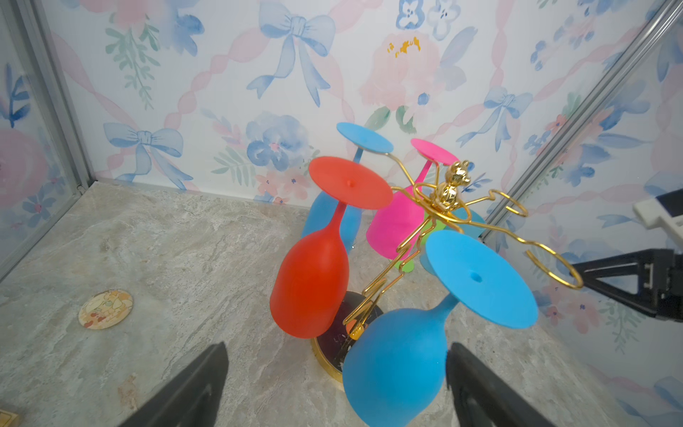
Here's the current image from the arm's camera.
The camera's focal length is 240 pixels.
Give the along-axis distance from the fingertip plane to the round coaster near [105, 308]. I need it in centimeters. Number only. 20
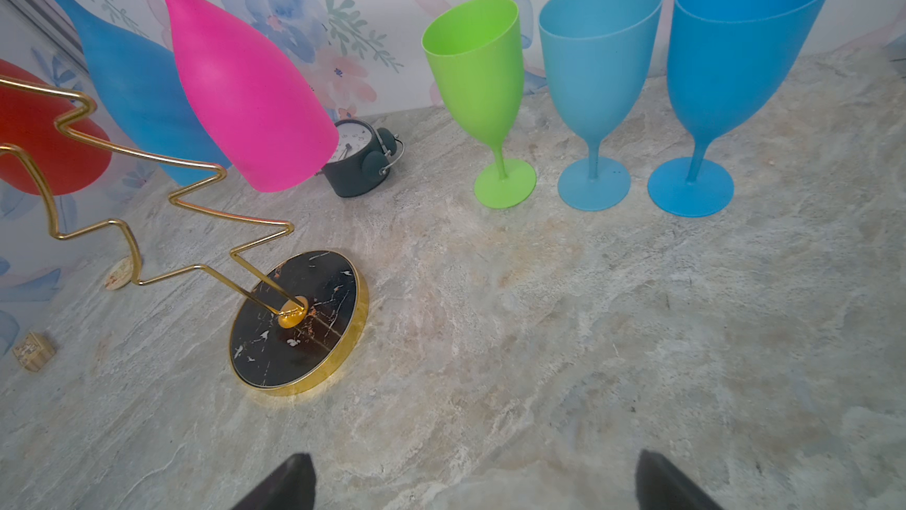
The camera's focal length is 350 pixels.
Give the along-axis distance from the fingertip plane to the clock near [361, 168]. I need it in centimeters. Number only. 39
